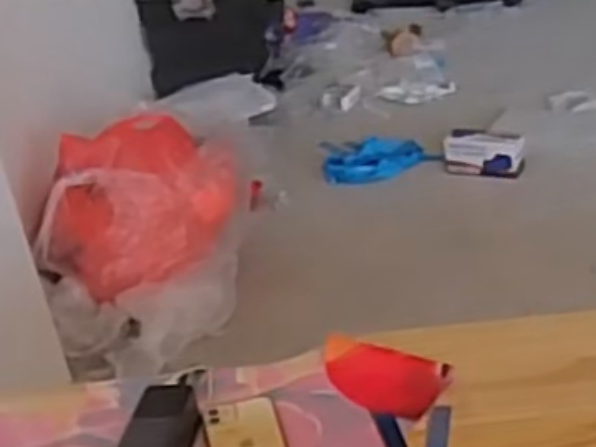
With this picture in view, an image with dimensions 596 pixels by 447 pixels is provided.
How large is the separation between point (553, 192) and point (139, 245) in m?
1.004

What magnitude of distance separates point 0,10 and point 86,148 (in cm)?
55.2

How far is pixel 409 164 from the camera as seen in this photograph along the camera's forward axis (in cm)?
263.9

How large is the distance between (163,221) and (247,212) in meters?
0.237

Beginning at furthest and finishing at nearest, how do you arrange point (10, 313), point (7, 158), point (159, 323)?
1. point (7, 158)
2. point (159, 323)
3. point (10, 313)

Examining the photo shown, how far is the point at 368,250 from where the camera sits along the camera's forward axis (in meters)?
2.250

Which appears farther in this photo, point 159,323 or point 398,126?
point 398,126

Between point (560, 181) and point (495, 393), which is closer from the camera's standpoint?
point (495, 393)

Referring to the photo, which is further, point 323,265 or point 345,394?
point 323,265

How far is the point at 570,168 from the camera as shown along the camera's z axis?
246.3 centimetres

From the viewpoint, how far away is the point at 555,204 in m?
2.355

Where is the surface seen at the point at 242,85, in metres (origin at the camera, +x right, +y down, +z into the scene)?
(-0.160, -0.403, 2.928)

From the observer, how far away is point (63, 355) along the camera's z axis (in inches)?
79.23

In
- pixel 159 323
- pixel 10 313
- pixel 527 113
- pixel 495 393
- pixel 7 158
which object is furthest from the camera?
pixel 527 113

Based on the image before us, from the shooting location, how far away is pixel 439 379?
1.045 metres

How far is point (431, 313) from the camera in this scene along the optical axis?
210.6 centimetres

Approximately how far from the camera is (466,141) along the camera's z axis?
2.501 metres

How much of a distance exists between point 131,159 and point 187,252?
230 mm

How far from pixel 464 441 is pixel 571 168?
1621 mm

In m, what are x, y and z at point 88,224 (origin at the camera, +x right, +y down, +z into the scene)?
(-0.435, 0.002, 2.122)

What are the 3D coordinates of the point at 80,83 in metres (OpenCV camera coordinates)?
(-0.595, -0.384, 2.791)

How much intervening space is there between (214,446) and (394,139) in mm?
1868

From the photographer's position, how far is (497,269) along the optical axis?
2.161 metres
